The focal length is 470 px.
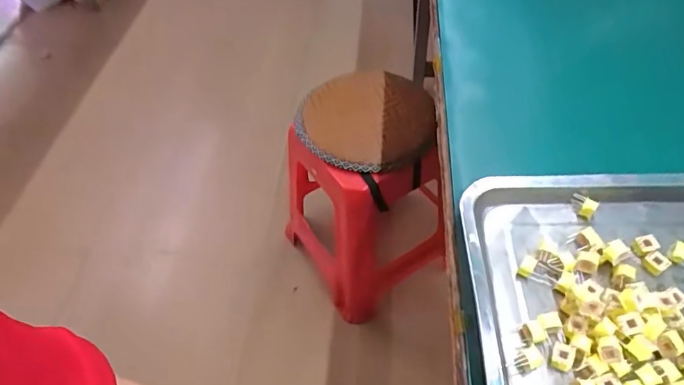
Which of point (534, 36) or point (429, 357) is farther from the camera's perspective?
point (429, 357)

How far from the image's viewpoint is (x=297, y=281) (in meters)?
1.241

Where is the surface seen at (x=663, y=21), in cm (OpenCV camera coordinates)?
(50.1, -26.6, 72.7)

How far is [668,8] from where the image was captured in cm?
73.8

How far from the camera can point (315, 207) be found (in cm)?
128.0

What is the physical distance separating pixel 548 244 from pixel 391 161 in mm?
543

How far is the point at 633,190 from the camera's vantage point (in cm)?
42.8

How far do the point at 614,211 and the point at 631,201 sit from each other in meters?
0.023

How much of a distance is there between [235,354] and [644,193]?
4.116ft

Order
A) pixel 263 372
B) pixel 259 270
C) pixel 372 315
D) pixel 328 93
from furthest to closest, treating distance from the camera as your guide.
1. pixel 259 270
2. pixel 263 372
3. pixel 372 315
4. pixel 328 93

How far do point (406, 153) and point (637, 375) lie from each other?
2.034 feet

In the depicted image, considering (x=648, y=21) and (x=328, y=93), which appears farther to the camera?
(x=328, y=93)

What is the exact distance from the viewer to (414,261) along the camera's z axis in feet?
3.407

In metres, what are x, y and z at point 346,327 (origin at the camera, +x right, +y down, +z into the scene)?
(0.011, 0.325, 1.121)

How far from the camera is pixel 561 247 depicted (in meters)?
0.404

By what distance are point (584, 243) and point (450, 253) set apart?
0.115 m

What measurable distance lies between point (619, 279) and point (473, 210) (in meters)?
0.128

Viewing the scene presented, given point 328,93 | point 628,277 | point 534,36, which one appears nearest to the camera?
point 628,277

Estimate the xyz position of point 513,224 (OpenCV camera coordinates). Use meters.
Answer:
(0.157, 0.029, 0.427)

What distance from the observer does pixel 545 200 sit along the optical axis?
0.434m

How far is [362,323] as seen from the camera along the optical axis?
3.656 feet

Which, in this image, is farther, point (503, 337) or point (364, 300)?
point (364, 300)

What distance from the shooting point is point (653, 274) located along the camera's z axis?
1.272 feet
